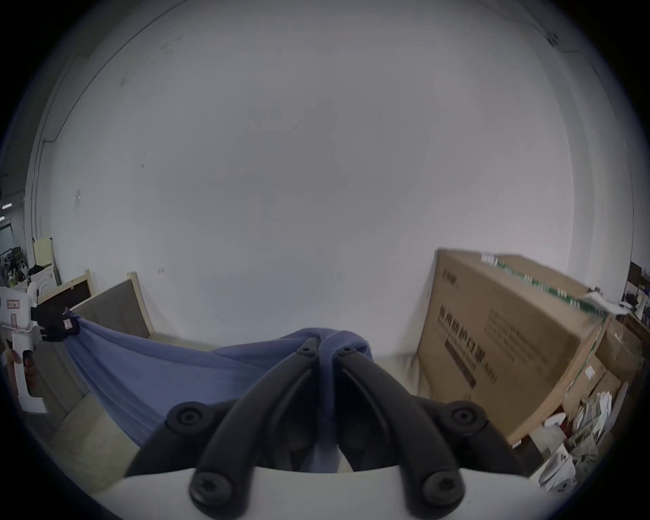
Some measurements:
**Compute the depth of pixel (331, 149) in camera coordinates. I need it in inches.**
23.8

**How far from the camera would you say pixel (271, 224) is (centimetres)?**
68.1

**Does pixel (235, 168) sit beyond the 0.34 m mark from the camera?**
yes

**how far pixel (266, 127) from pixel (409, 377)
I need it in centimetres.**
113.7

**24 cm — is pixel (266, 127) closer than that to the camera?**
no

